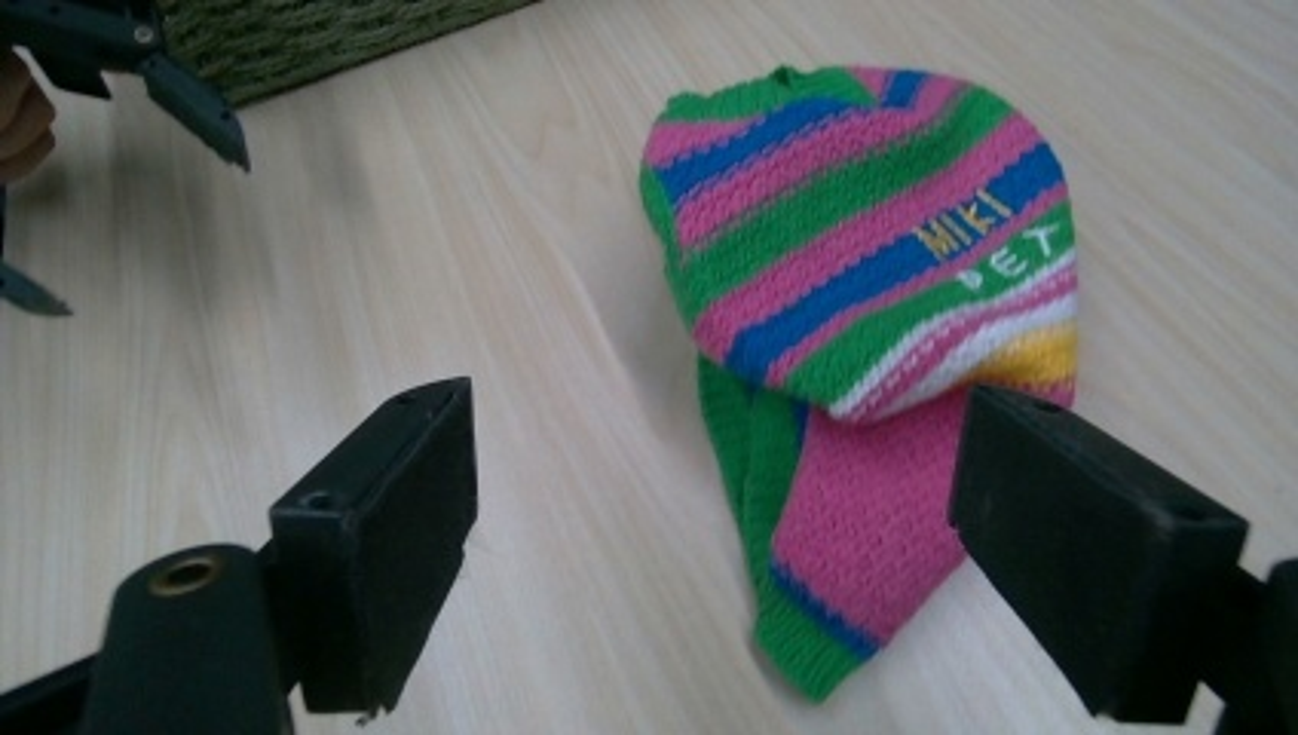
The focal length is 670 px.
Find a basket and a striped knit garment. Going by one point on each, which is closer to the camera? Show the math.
Basket: pixel (258, 47), depth ≈ 31.3 cm
Striped knit garment: pixel (852, 191), depth ≈ 20.6 cm
Compare the depths: 20.6 < 31.3
Answer: striped knit garment
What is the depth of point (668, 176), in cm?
20.0
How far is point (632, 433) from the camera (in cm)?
22.9
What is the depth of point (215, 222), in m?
0.298
